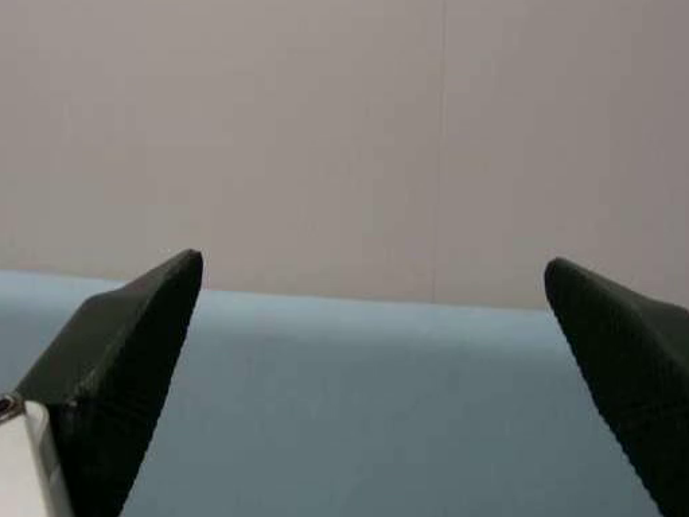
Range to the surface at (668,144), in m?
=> 0.458 m
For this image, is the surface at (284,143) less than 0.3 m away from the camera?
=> nope
